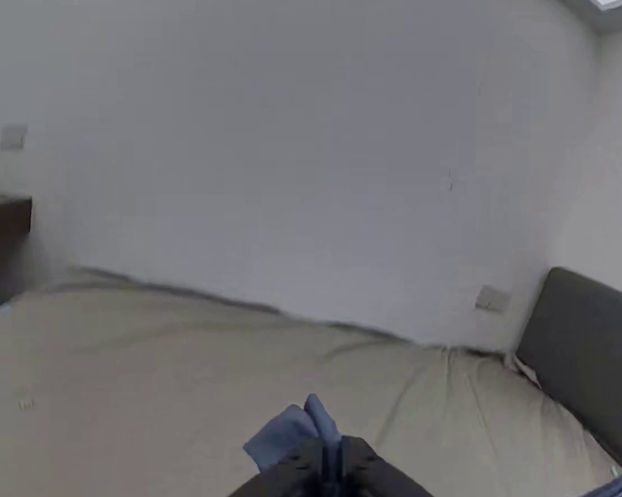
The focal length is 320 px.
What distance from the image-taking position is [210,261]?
1124 mm

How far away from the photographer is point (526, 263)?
1201 mm

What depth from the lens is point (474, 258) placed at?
1.184 meters

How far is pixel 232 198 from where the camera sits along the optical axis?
3.567ft

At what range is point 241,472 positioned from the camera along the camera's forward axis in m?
0.429

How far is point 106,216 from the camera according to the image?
106.1cm

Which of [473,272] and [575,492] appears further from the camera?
[473,272]

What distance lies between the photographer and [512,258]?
119.2 cm

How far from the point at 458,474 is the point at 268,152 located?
3.526 ft

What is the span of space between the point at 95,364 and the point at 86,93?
101.4cm

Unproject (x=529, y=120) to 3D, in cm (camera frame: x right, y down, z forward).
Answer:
(88.5, -57.7, 107.4)

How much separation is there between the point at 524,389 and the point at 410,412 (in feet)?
2.077

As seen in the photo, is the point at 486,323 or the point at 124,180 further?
the point at 486,323

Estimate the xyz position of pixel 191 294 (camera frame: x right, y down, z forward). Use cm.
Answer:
(-43.7, 15.5, 110.8)

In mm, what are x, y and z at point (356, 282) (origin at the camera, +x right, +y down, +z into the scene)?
(168, 127, 1176)

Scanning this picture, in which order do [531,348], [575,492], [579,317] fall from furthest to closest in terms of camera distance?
[531,348] > [579,317] > [575,492]

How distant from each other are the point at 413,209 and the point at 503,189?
0.408m

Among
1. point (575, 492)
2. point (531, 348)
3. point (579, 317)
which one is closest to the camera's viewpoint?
point (575, 492)

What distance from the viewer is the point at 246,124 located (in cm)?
104.2

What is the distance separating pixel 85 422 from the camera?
423mm

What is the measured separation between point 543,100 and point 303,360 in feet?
4.681

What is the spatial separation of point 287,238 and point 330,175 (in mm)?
265
